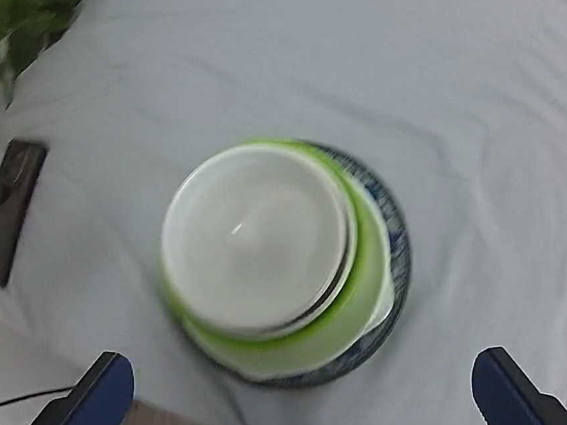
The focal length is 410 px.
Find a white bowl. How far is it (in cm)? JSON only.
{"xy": [253, 242], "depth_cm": 19.7}
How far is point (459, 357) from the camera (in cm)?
21.9
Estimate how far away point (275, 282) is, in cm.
18.8
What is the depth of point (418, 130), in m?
0.26
